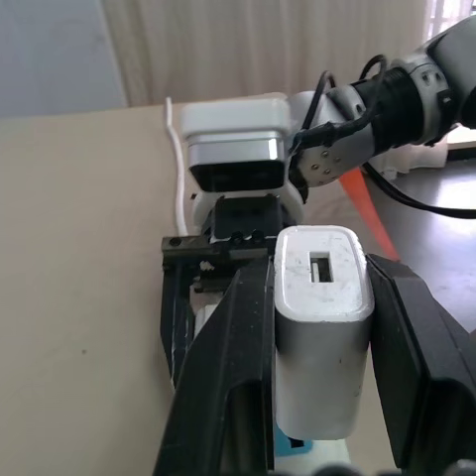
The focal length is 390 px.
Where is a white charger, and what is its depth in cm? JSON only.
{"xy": [321, 317], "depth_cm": 8.2}
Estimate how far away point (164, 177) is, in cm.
39.6
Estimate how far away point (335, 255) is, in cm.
9.8
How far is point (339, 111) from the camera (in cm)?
27.5
